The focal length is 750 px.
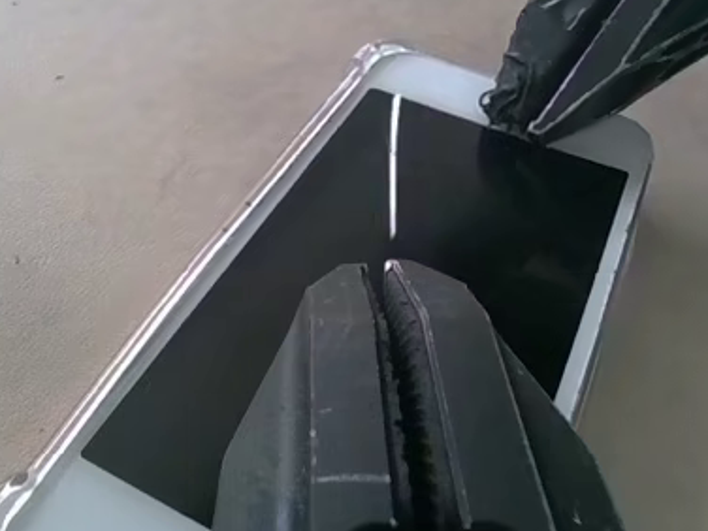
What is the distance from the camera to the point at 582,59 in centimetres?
12.1

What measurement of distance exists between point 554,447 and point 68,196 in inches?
3.79

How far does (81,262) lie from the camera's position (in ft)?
0.394

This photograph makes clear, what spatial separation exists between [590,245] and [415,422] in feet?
0.244

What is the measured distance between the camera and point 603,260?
127mm

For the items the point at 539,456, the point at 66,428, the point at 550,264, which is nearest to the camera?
the point at 539,456

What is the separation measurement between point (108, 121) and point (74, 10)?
3.6cm

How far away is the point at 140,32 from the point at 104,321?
0.073m

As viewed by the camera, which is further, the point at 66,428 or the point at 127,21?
the point at 127,21

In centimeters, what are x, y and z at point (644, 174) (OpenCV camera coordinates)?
(5.4, -1.7, 14.1)

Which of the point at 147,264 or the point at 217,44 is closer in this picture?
the point at 147,264

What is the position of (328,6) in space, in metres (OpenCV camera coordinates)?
(-0.006, -0.062, 0.175)

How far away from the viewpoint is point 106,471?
9.2 cm

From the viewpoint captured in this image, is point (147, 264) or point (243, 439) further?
point (147, 264)

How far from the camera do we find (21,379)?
106 millimetres

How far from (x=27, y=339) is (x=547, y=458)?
81 mm

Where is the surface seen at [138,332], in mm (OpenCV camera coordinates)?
(-32, 10, 109)

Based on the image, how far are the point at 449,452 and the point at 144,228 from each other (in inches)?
3.22

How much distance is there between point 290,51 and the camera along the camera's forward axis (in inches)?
6.41

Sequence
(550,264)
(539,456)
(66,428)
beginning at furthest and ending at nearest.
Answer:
(550,264)
(66,428)
(539,456)

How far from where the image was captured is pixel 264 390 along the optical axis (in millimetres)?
71

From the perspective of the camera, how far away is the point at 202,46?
15.8 centimetres

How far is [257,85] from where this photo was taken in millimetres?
154
